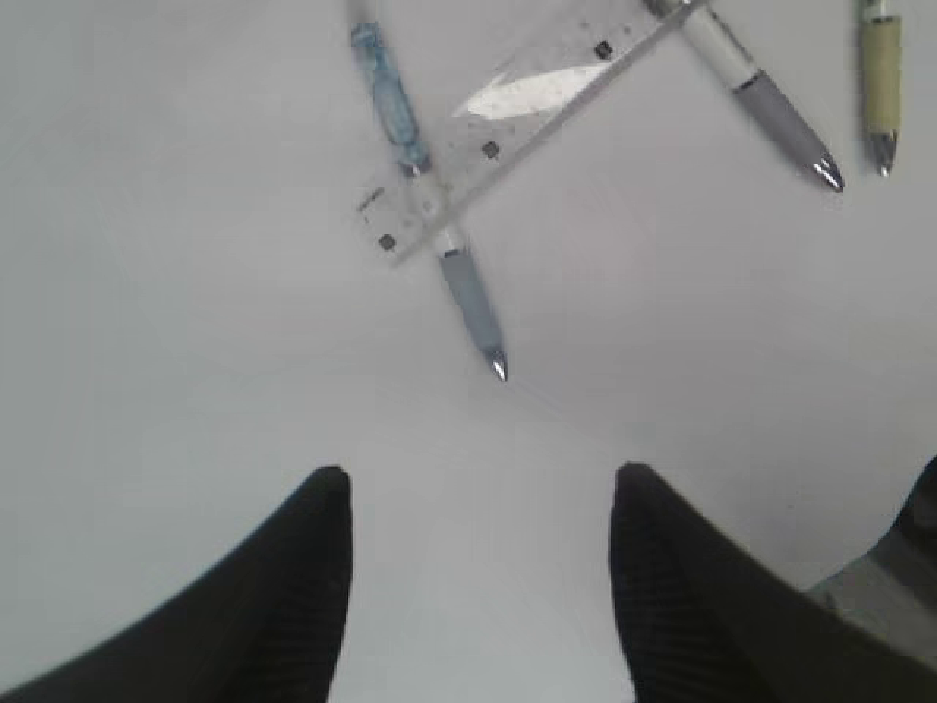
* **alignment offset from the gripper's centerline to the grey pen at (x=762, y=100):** right by 9.9 centimetres, up by 5.6 centimetres
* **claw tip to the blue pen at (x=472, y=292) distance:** 15.8 centimetres
